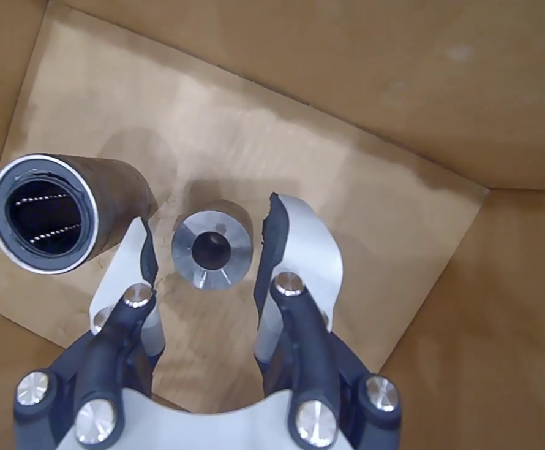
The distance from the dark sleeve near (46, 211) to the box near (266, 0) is 12.2 centimetres.
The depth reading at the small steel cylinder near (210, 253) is 13.5 centimetres.
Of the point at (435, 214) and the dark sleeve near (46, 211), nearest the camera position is the dark sleeve near (46, 211).
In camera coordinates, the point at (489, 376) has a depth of 13.4 centimetres.
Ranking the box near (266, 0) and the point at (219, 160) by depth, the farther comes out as the point at (219, 160).
